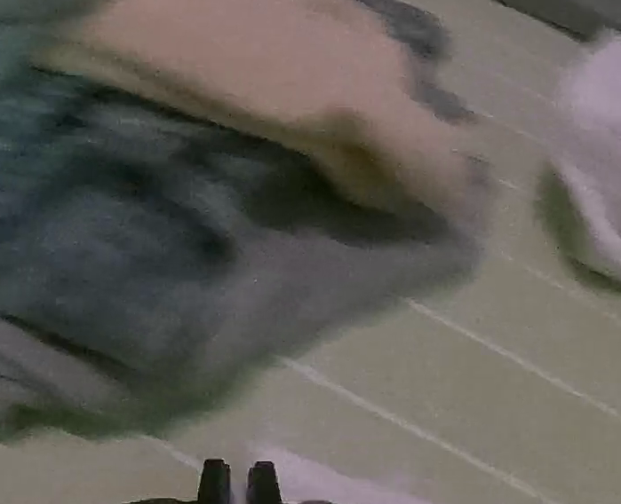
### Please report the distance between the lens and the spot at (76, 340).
It's roughly 17.1 cm from the lens.

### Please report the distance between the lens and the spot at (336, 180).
It's roughly 23.0 cm from the lens.

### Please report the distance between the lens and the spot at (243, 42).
It's roughly 20.7 cm from the lens.

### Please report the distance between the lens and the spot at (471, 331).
It's roughly 23.2 cm from the lens.

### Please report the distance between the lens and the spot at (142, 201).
It's roughly 19.1 cm from the lens.

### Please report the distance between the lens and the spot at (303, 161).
It's roughly 22.4 cm from the lens.

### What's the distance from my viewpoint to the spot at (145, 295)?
About 17.9 cm from the camera.

